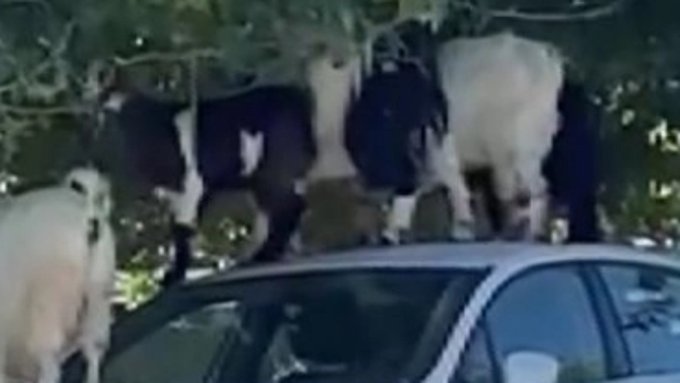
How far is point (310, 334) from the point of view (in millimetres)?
11609

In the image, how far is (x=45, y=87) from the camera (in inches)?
406

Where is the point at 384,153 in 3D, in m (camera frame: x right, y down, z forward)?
(0.17, -0.14, 12.53)

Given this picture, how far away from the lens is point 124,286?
1490 centimetres

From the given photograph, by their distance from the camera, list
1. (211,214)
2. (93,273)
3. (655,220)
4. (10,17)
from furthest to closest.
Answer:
(655,220)
(211,214)
(93,273)
(10,17)

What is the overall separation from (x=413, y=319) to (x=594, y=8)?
76.4 inches

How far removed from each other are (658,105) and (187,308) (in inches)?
119

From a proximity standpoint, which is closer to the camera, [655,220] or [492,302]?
[492,302]

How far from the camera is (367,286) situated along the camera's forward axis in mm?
11732

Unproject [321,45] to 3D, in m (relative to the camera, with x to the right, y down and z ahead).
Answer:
(-0.06, -0.46, 10.57)

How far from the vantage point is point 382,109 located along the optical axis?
12.4 meters

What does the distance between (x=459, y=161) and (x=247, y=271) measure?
115 cm

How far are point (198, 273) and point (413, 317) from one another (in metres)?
2.29

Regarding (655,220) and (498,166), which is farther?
(655,220)

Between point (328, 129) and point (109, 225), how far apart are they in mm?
1061

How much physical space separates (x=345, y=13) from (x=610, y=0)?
3142mm

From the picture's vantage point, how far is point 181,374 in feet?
38.2

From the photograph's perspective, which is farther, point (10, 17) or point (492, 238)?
point (492, 238)

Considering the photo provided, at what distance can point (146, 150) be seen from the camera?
40.2 ft

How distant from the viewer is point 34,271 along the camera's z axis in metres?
11.1

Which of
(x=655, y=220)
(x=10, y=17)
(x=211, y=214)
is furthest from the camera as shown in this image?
(x=655, y=220)

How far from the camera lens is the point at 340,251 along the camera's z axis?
1260 centimetres

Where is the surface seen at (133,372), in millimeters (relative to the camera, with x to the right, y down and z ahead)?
(-724, 637, 11726)
